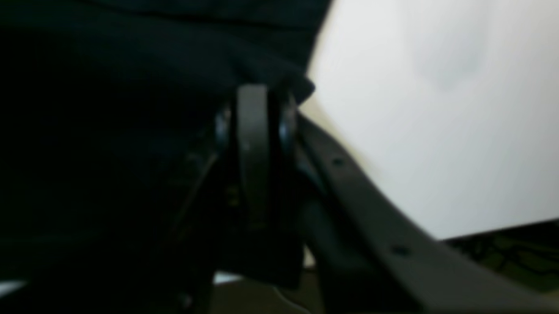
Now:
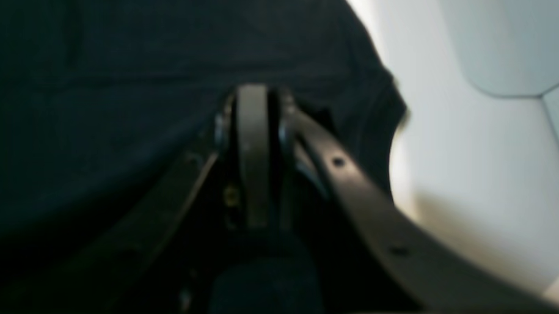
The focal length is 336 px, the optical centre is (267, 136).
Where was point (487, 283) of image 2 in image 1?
on the gripper
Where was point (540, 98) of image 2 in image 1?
out of view
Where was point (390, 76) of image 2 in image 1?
out of view
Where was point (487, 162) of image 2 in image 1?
out of view
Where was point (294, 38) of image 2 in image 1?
out of view
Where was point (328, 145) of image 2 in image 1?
on the gripper
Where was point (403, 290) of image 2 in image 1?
on the gripper
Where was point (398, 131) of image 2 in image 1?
out of view
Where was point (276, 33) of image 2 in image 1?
out of view
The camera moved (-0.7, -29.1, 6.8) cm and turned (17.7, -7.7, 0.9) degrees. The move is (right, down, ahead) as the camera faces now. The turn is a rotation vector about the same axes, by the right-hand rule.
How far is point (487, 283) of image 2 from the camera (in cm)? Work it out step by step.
Same point in image 1: it moves with the camera, so can't triangulate
Estimated depth ≈ 5.1 cm
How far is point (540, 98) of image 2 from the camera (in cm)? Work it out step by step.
Same point in image 1: out of view, so can't triangulate
Estimated depth ≈ 26.7 cm
